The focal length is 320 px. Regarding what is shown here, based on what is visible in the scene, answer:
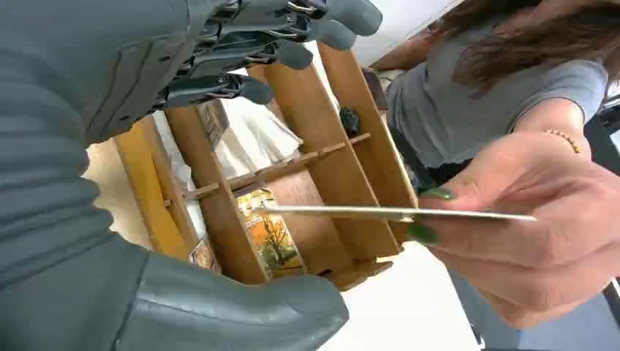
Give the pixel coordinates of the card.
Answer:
(366, 212)

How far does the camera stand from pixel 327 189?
0.372m

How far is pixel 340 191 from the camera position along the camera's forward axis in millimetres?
362

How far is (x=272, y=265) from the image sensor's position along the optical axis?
310 mm
